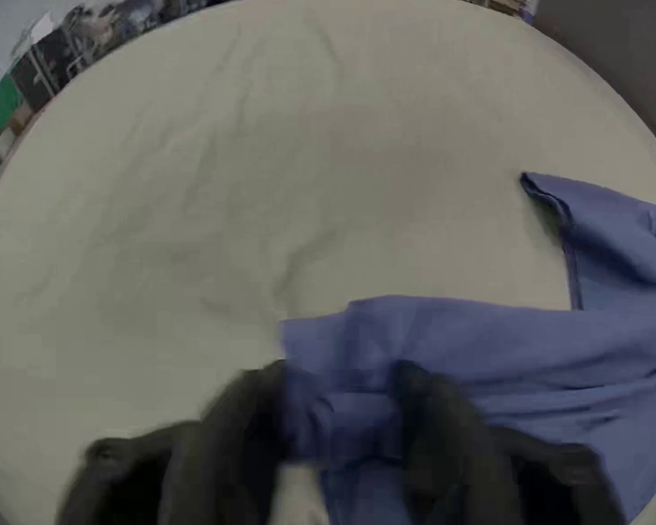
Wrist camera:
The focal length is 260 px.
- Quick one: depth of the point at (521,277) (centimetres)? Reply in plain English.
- About 11.5 cm.
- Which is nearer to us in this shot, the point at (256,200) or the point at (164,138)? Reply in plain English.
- the point at (256,200)
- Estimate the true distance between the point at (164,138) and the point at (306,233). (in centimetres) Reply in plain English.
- Looks like 17.1 cm.
